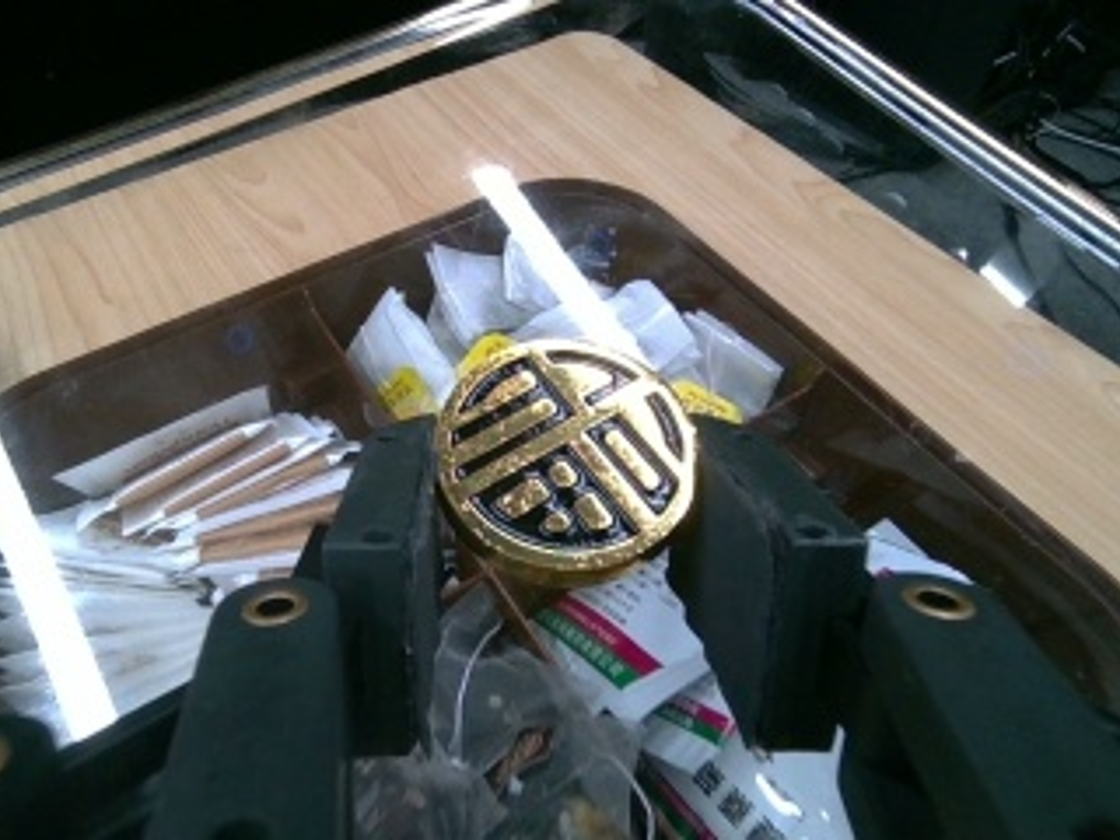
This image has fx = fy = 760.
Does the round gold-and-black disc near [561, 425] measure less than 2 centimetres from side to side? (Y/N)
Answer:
N
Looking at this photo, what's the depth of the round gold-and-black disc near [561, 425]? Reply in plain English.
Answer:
9.5 centimetres or so.
